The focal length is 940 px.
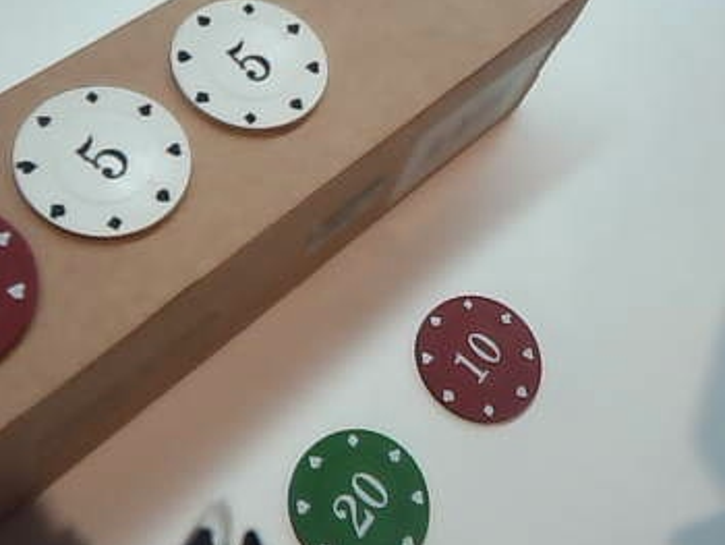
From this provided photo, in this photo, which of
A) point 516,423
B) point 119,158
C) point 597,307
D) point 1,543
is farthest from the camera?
point 597,307

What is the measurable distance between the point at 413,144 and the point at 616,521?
121 millimetres

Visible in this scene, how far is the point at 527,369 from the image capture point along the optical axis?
28.7 cm

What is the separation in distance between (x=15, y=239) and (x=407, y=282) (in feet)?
0.42

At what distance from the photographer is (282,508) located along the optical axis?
25.5 cm

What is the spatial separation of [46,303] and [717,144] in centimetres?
24.9

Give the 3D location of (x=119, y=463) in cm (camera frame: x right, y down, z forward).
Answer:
(-6.4, 5.0, 24.8)

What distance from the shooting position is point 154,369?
0.23 m

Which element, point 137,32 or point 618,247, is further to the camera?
point 618,247

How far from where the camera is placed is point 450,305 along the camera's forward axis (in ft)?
0.95

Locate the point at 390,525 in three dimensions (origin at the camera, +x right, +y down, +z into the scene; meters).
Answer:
(0.007, 0.067, 0.259)

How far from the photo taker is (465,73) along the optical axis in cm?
24.2

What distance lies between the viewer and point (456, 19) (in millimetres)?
248

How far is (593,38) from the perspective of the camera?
348mm

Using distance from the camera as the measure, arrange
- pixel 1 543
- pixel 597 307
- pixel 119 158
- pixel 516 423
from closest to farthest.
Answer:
1. pixel 119 158
2. pixel 1 543
3. pixel 516 423
4. pixel 597 307

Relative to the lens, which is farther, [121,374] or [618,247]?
[618,247]

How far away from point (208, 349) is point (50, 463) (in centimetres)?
5.1

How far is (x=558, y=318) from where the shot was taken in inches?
11.73

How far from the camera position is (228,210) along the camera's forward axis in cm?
21.0

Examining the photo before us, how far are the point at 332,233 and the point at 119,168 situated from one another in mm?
73

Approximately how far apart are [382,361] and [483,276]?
4.5cm

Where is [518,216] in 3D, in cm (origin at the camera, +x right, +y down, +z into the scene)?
(5.1, -1.8, 30.9)

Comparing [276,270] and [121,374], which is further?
[276,270]
